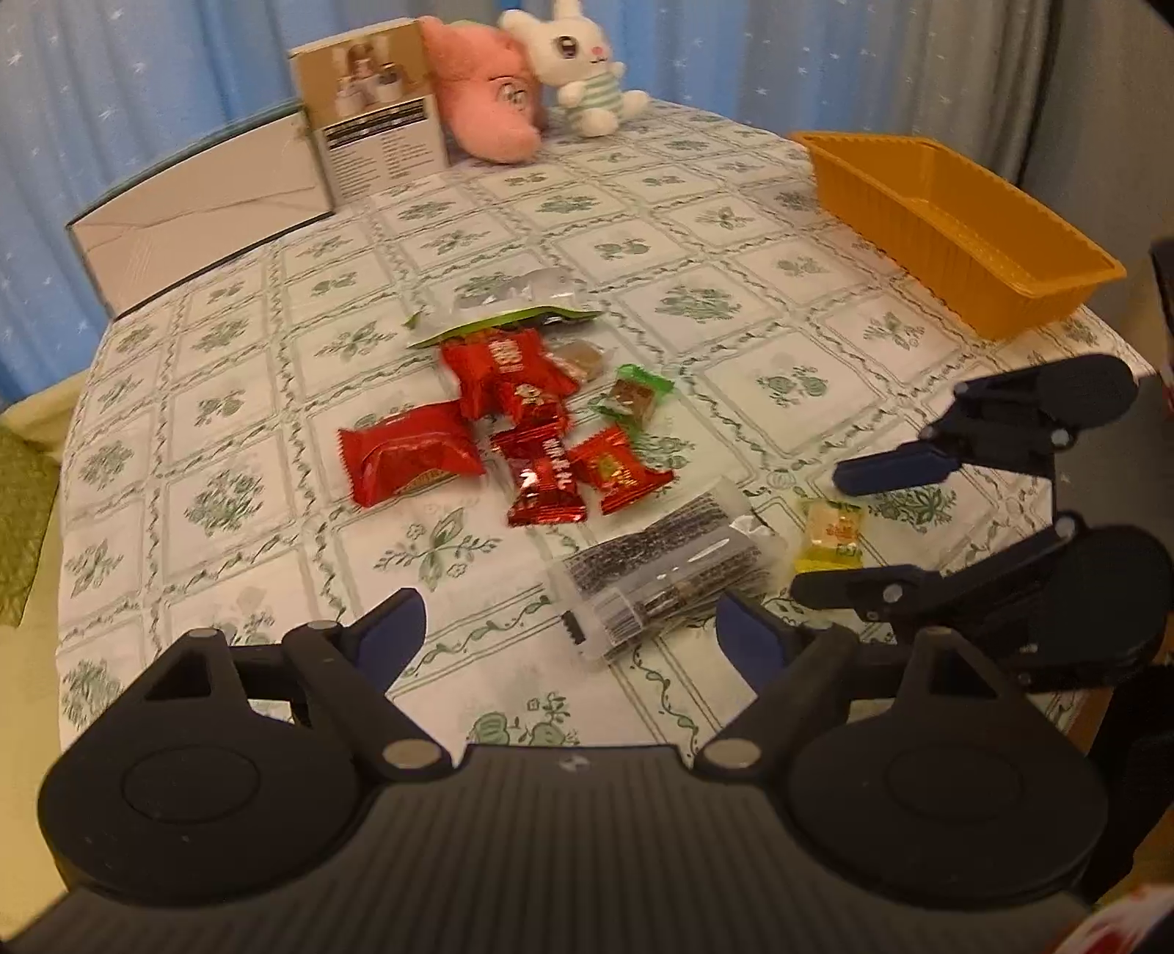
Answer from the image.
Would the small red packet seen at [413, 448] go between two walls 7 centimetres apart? yes
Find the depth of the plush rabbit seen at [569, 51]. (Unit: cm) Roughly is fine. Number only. 47
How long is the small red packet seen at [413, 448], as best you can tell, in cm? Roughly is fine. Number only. 6
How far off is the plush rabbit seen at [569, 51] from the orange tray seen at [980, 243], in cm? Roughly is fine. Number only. 47
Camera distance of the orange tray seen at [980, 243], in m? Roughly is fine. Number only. 0.39
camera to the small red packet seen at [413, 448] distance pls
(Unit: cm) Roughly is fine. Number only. 23
